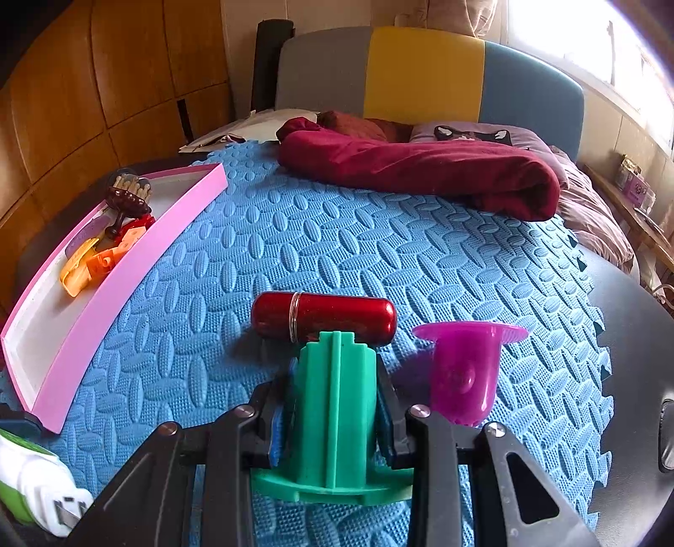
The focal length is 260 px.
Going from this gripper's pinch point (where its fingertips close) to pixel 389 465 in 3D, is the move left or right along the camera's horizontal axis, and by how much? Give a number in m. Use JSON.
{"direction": "right", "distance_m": 0.017}

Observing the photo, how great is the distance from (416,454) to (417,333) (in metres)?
0.06

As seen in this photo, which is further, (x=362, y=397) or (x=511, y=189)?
(x=511, y=189)

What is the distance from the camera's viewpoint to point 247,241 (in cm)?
19.7

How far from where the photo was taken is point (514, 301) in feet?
0.50

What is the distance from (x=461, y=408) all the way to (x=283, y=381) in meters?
0.07

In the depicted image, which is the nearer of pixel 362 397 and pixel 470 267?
pixel 362 397

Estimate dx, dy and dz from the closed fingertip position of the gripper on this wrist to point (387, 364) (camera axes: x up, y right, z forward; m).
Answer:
(0.000, 0.028, 0.000)

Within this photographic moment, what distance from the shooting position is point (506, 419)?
0.10 meters

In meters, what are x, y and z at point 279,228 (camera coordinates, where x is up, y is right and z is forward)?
(0.054, -0.042, 0.205)

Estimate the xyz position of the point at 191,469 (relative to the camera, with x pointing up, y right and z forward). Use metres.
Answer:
(-0.058, -0.046, 0.062)

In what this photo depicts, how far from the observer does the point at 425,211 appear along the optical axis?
0.727ft

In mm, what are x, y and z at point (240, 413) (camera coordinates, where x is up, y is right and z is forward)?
(-40, -30, 76)

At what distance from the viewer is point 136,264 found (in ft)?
0.52

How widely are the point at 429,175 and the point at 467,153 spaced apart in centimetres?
4.9

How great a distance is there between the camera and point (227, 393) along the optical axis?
12.0 centimetres

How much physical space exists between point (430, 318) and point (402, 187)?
148 millimetres

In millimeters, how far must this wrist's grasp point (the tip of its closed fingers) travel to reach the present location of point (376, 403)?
45

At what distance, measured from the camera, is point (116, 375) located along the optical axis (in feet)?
0.39

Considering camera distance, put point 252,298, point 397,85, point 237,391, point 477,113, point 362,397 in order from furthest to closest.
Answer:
point 397,85
point 477,113
point 252,298
point 237,391
point 362,397

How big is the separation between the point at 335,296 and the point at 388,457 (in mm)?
80

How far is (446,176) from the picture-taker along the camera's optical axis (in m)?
0.21

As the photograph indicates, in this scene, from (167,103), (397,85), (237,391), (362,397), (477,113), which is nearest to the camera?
(362,397)

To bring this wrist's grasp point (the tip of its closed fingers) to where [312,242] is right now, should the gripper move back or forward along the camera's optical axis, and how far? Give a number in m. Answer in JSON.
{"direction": "forward", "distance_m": 0.064}

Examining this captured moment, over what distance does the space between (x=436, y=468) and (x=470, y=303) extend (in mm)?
126

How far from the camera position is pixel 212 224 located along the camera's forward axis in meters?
0.22

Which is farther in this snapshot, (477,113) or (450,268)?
(477,113)
